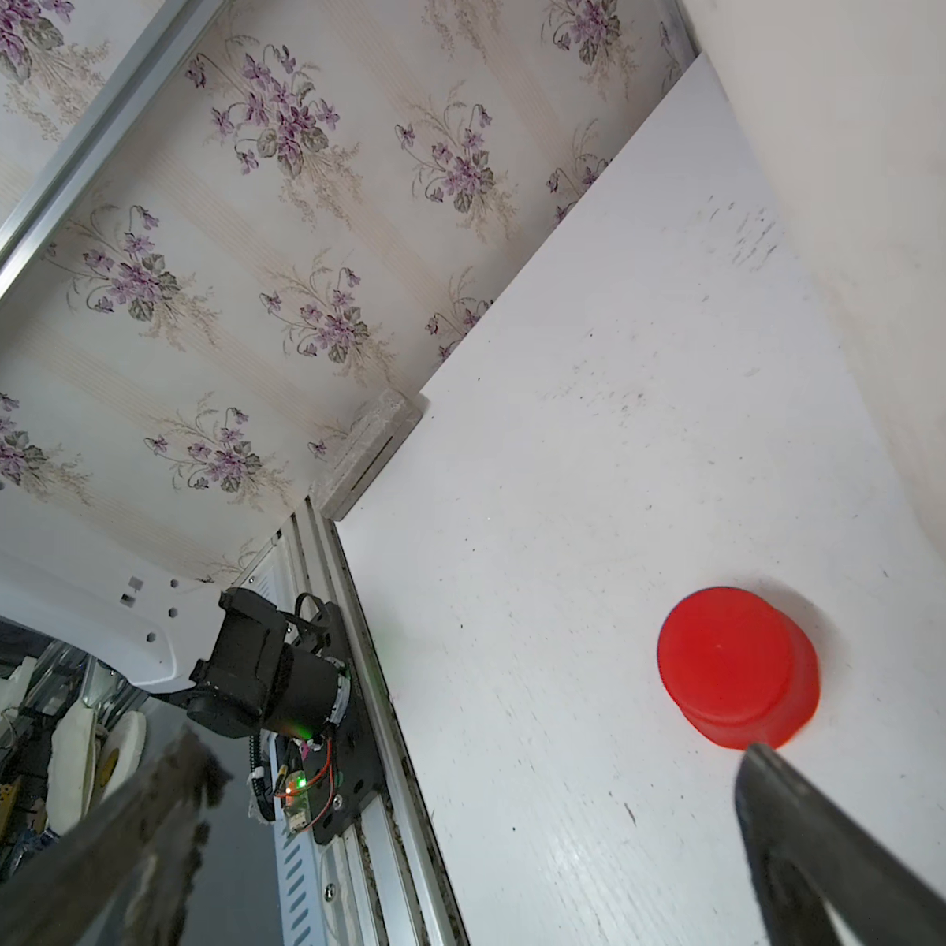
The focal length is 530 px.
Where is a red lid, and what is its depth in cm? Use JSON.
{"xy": [739, 672], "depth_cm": 25.1}
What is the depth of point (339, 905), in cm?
36.4
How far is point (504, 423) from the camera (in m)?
0.52
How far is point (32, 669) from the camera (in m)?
1.08
